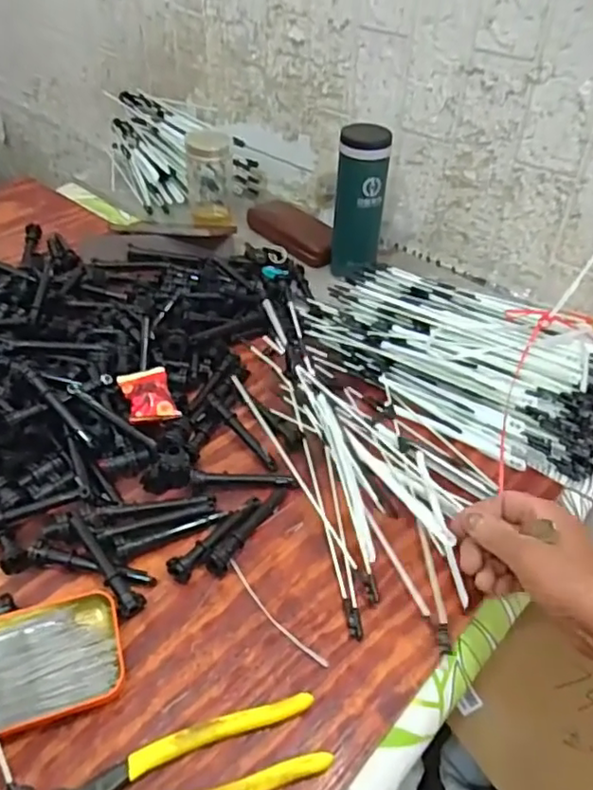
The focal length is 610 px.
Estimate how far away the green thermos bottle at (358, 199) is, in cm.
73.3
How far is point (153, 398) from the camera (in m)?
0.55
